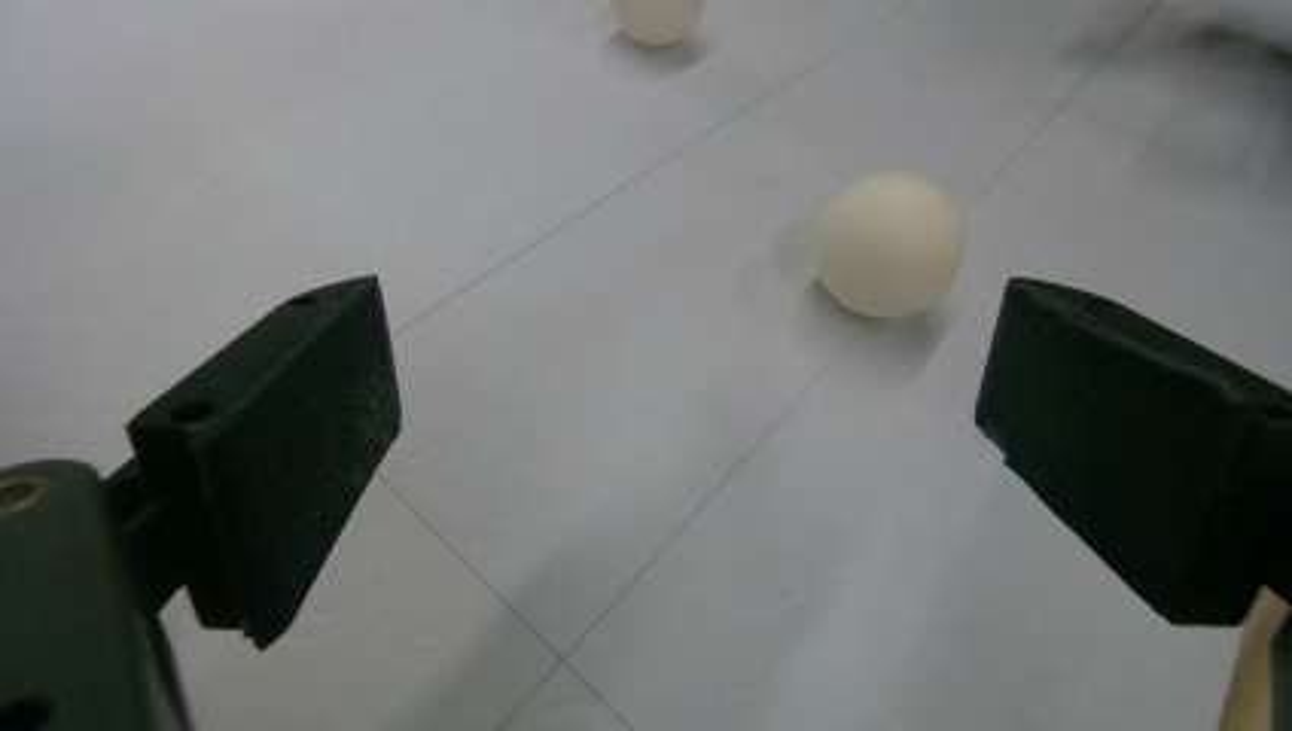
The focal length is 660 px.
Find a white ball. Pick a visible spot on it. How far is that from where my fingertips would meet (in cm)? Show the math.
Where the fingertips would meet: at (674, 336), depth ≈ 10.8 cm
White ball: at (891, 233), depth ≈ 17.3 cm
Ahead = object depth - fingertip depth = 17.3 - 10.8 = 6.5 cm
Right of the fingertips ≈ 6.0 cm
Down from the fingertips ≈ -3.0 cm
Total distance = √(ahead² + right² + down²) = √(6.5² + 6.0² + (-3.0)²) = 9.3 cm
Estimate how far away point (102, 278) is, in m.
0.178
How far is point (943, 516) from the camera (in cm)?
15.8
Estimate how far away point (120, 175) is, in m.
0.205
